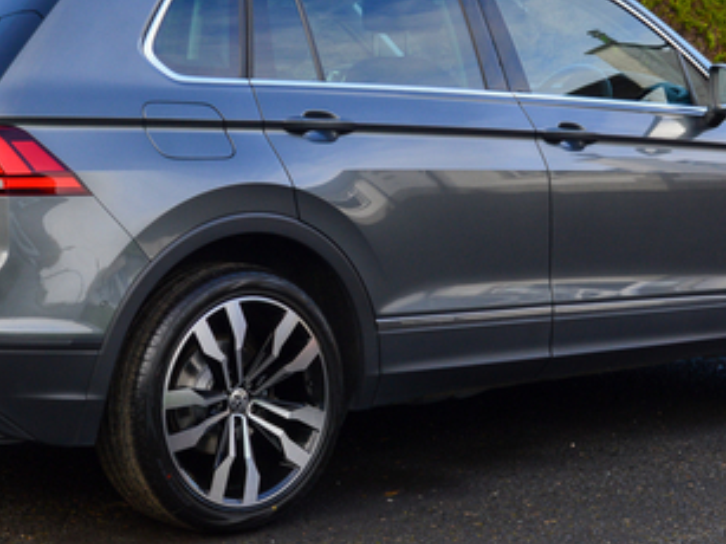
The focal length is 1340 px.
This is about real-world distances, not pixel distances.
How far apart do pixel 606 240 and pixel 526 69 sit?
2.22 ft

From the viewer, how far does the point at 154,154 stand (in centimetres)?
371

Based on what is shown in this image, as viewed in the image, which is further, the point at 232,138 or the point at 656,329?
the point at 656,329

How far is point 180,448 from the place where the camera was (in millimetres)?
3865

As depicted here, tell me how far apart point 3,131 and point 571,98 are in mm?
2194

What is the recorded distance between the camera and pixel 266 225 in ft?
12.9

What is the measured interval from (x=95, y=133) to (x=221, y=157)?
394 millimetres

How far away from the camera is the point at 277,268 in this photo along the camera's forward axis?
420 centimetres

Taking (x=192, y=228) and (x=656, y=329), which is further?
(x=656, y=329)

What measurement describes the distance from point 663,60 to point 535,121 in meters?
0.90

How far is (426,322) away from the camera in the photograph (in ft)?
14.3

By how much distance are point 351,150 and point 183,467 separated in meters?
1.09

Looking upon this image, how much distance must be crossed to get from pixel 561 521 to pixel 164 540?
1.23 meters

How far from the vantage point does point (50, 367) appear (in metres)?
3.57

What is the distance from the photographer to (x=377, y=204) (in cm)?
418

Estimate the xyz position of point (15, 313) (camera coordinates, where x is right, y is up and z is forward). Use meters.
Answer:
(-0.92, -0.11, 3.51)

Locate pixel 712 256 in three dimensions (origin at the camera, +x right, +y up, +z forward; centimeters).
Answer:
(135, 6, 522)

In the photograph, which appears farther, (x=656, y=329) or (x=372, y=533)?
(x=656, y=329)

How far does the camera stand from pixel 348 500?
441 cm

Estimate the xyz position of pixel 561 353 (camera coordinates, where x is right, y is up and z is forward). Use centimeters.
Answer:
(70, -29, 477)

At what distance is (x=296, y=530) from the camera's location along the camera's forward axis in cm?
411
